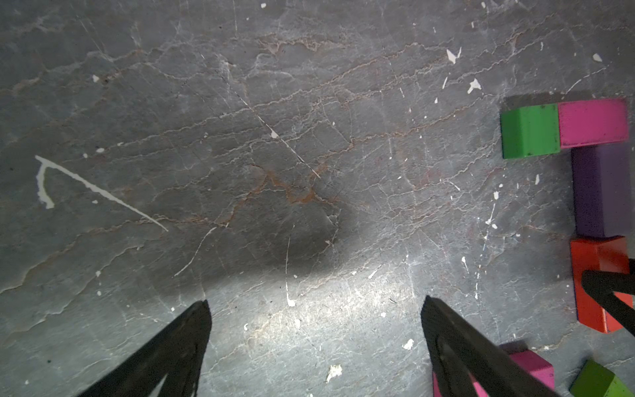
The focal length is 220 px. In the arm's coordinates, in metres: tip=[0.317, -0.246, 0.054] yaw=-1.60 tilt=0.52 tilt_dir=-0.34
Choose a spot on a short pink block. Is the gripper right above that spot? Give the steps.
Short pink block: at (530, 361)
Going straight down, the gripper lands at: (305, 280)
Error right in the picture ≈ 0.155 m
Error up in the picture ≈ -0.059 m
Picture right, in the arm's axes = (cos(yaw), sin(yaw)) = (cos(-1.60), sin(-1.60)) = (-0.029, -1.000)
Picture up, in the arm's axes = (-sin(yaw), cos(yaw)) = (1.000, -0.029)
Move = error right * picture right + error up * picture up = 0.155 * (-0.029, -1.000) + (-0.059) * (1.000, -0.029) = (-0.063, -0.153) m
New position = tip + move = (0.317, -0.246) + (-0.063, -0.153) = (0.254, -0.399) m
Length of the move = sqrt((-0.063)^2 + (-0.153)^2) = 0.165 m
Lined up (within 0.02 m)? 0.165 >= 0.02, so no
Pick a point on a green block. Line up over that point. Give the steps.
Green block: at (530, 128)
Going straight down, the gripper lands at: (305, 280)
Error right in the picture ≈ 0.142 m
Error up in the picture ≈ 0.088 m
Picture right, in the arm's axes = (cos(yaw), sin(yaw)) = (cos(-1.60), sin(-1.60)) = (-0.029, -1.000)
Picture up, in the arm's axes = (-sin(yaw), cos(yaw)) = (1.000, -0.029)
Move = error right * picture right + error up * picture up = 0.142 * (-0.029, -1.000) + 0.088 * (1.000, -0.029) = (0.084, -0.145) m
New position = tip + move = (0.317, -0.246) + (0.084, -0.145) = (0.401, -0.391) m
Length of the move = sqrt(0.084^2 + (-0.145)^2) = 0.168 m
Lined up before the move (within 0.02 m)? 0.168 >= 0.02, so no
